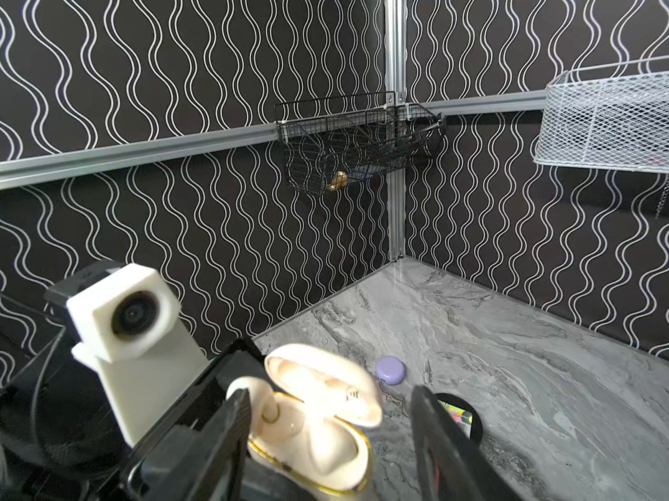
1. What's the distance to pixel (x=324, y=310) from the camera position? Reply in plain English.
Pixel (x=324, y=310) sits about 685mm away.
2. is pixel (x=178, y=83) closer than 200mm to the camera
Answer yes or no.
No
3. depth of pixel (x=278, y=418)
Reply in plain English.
Looks like 106mm.
